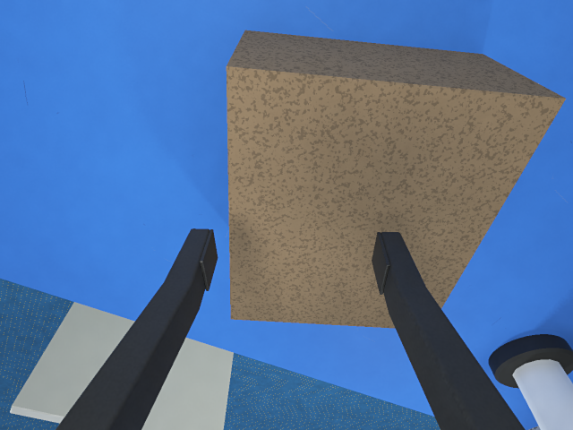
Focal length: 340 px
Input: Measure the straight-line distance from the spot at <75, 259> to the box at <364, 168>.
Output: around 287 millimetres
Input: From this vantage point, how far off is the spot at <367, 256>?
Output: around 203 millimetres
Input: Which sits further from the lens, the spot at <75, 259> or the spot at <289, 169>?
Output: the spot at <75, 259>
